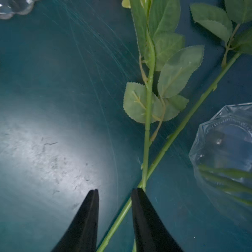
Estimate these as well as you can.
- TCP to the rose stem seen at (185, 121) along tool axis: 86 mm
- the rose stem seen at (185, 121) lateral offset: 84 mm to the right
